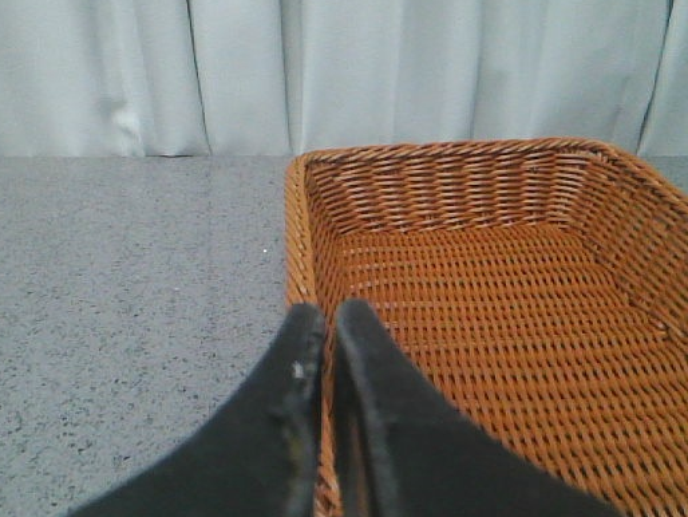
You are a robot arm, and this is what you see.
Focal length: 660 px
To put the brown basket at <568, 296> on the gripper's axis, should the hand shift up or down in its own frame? Down
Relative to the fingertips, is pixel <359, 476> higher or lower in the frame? Lower
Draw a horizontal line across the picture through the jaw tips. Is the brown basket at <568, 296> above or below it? Above
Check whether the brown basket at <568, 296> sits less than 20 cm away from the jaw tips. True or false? False
